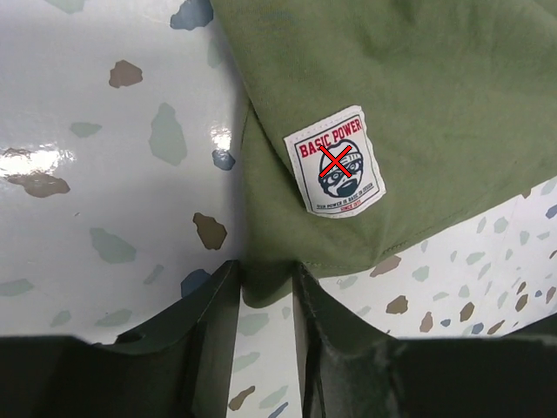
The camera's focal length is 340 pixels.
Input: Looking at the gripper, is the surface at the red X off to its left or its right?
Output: It's right for the surface at the red X.
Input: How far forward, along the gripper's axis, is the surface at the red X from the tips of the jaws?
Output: 0.019 m.
